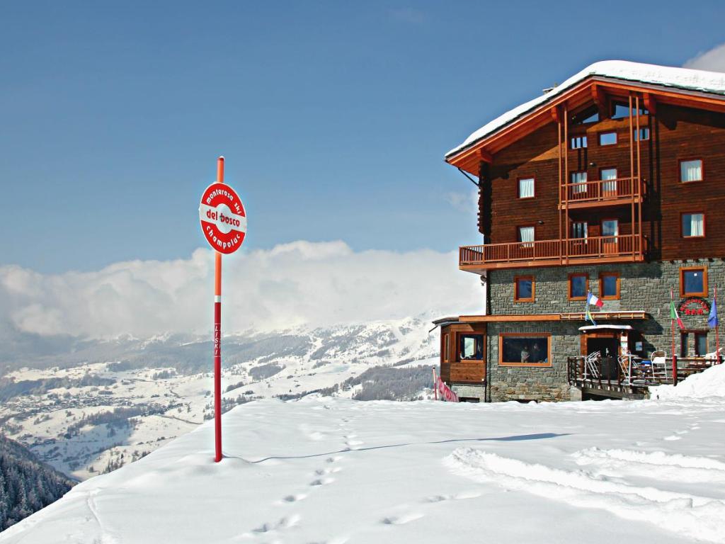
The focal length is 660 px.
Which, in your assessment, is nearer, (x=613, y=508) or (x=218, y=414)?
(x=613, y=508)

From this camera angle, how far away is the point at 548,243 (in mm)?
31419

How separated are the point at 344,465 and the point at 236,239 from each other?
3.26 m

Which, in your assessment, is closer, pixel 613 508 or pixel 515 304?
pixel 613 508

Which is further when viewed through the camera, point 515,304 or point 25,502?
point 25,502

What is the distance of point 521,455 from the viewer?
7.10 metres

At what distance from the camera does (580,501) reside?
487 cm

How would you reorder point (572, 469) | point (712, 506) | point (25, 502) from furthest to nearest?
1. point (25, 502)
2. point (572, 469)
3. point (712, 506)

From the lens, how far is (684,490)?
4.95m

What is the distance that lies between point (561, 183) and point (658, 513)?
1135 inches

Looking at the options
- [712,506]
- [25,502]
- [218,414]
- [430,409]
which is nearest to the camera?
[712,506]

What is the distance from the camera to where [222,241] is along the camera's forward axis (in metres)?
8.55

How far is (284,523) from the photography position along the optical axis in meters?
5.14

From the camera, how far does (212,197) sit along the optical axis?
836 cm

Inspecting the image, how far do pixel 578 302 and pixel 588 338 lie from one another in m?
1.73

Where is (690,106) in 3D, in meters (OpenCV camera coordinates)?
(14.66, -7.39, 29.20)

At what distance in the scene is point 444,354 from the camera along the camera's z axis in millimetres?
34279

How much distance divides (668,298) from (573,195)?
6463mm

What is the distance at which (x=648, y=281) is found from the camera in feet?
96.0

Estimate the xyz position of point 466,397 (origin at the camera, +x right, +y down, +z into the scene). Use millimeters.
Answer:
(5065, 6096, 32323)

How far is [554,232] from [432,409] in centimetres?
1972

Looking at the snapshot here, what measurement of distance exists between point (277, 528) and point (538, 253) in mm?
28235

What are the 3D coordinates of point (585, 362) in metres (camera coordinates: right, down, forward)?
(9.78, 3.96, 28.90)
